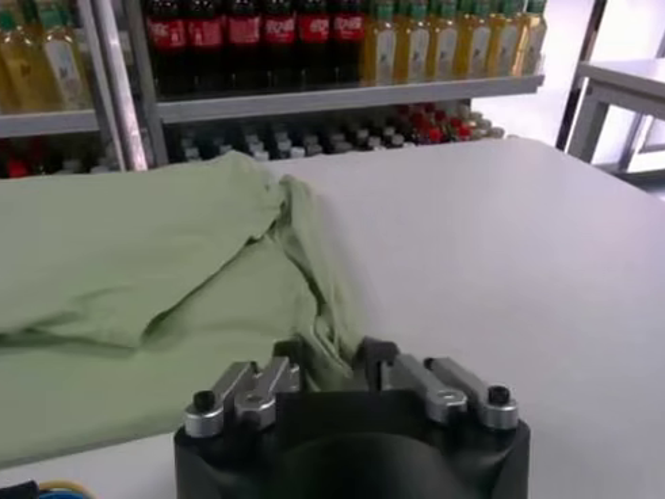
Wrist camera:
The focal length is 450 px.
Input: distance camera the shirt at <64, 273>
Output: I'd estimate 28.2 cm.
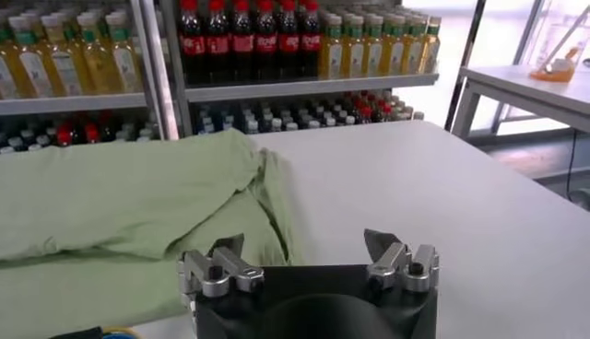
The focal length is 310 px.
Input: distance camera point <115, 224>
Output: I'd estimate 28.9 cm.
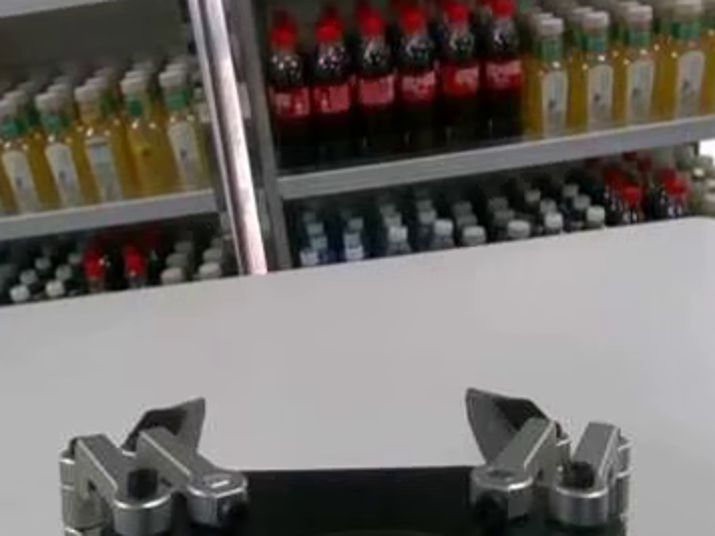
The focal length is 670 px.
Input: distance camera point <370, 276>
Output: I'd estimate 60.4 cm.
